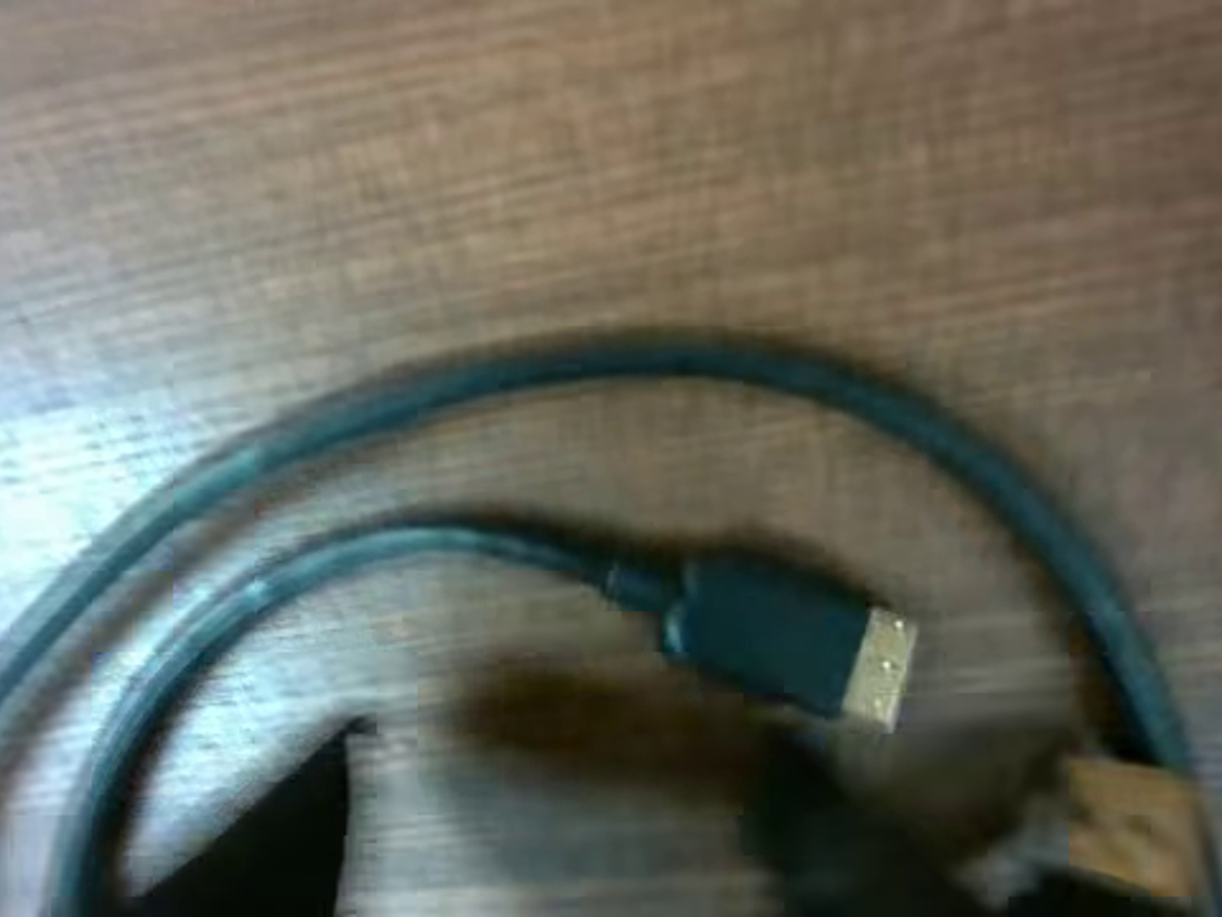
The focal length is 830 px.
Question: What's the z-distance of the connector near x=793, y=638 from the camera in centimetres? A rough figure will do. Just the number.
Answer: 10

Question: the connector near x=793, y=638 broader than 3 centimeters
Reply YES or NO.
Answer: NO.

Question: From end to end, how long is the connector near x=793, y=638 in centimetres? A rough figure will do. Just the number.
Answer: 3

